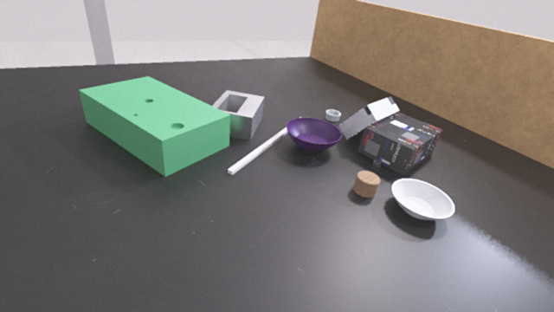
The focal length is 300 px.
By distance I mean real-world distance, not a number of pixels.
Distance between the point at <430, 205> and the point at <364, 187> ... 10.0 centimetres
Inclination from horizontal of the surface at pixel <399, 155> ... 90°
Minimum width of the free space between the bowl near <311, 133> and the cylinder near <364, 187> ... 7.2 centimetres
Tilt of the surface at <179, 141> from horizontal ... 90°
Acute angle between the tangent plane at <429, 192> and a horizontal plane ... 49°
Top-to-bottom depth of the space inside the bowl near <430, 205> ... 1.9 centimetres
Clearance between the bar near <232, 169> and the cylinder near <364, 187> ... 15.8 centimetres
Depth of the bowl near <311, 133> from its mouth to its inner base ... 2.5 centimetres
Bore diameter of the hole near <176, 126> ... 2.0 centimetres
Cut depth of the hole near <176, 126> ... 0.5 centimetres
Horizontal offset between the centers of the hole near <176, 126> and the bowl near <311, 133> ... 22.9 centimetres
